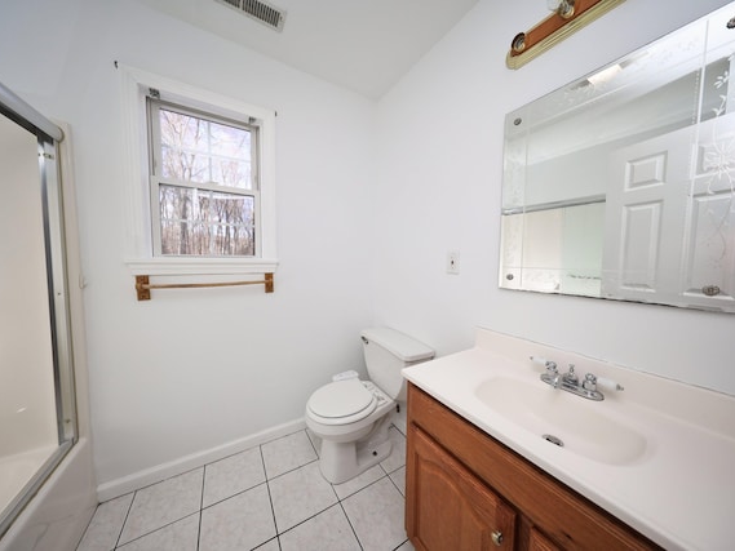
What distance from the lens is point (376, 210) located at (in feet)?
6.27

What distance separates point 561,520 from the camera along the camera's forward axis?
53 centimetres

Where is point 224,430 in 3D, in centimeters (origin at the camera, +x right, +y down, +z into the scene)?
(-87, 93, 153)

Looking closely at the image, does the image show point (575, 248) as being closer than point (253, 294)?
Yes

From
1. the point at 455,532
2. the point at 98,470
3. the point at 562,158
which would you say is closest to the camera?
the point at 455,532

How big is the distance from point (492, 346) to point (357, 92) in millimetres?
1852

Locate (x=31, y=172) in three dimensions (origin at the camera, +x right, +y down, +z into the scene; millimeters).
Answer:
(-1406, -433, 1064)

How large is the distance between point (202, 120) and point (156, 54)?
30 centimetres

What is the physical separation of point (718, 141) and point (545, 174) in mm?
398

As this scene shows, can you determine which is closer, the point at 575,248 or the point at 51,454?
the point at 575,248

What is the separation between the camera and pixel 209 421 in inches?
58.6

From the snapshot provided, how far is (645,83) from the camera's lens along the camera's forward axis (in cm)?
75

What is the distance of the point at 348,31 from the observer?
1319mm

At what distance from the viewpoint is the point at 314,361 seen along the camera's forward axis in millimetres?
1788

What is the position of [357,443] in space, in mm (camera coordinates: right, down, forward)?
(-66, 1048, 1586)

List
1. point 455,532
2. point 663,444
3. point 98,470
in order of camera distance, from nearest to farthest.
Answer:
1. point 663,444
2. point 455,532
3. point 98,470

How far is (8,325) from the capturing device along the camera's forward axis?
3.55 ft

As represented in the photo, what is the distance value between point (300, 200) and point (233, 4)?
0.93m

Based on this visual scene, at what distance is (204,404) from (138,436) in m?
0.30

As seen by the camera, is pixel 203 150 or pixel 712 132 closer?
pixel 712 132

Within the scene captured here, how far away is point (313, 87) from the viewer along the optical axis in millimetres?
1635

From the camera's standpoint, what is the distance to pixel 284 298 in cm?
165

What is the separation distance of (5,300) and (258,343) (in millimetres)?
1043
